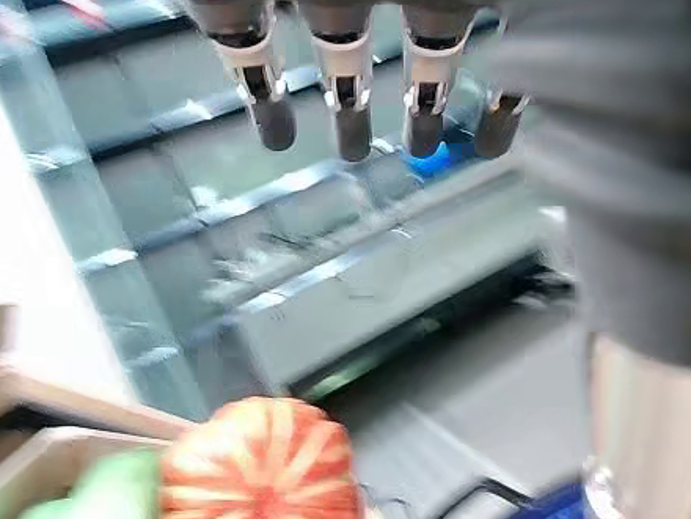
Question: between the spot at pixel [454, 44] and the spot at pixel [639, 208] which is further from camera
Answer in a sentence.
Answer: Seen from the camera, of the spot at pixel [454, 44] and the spot at pixel [639, 208] the further one is the spot at pixel [454, 44].

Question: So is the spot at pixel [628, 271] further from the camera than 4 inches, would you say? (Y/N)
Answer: N.

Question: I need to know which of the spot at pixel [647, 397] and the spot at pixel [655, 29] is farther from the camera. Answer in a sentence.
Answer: As for the spot at pixel [647, 397] and the spot at pixel [655, 29], the farther away is the spot at pixel [647, 397].

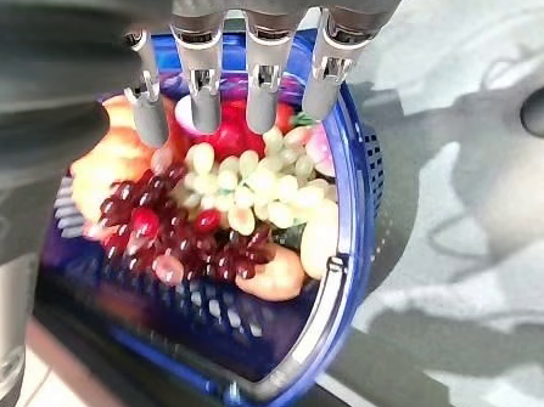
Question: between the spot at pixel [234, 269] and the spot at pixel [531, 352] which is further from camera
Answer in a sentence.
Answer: Seen from the camera, of the spot at pixel [234, 269] and the spot at pixel [531, 352] the further one is the spot at pixel [531, 352].

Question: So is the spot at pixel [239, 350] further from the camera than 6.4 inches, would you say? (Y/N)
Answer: Y.

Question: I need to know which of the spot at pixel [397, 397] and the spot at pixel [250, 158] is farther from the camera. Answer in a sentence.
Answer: As for the spot at pixel [397, 397] and the spot at pixel [250, 158], the farther away is the spot at pixel [397, 397].

